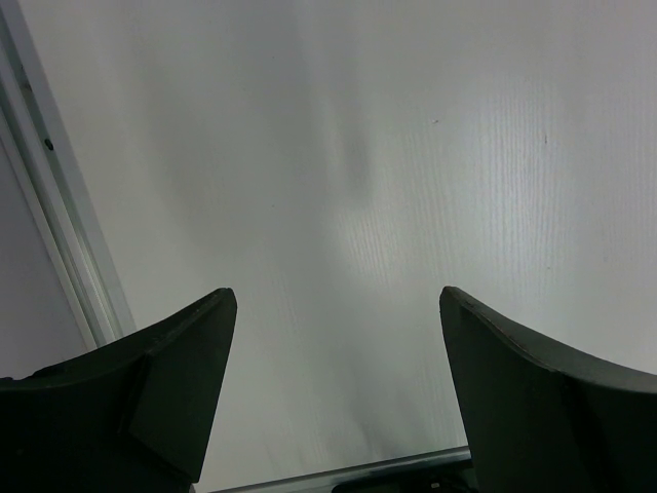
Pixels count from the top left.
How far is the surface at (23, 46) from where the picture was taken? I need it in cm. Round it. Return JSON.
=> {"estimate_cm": 27}
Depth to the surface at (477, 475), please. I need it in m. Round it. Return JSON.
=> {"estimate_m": 0.11}
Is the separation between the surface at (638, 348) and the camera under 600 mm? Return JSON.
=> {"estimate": true}
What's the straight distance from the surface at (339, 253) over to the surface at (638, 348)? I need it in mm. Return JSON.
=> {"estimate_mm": 286}
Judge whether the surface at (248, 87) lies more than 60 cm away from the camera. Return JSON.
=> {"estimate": false}
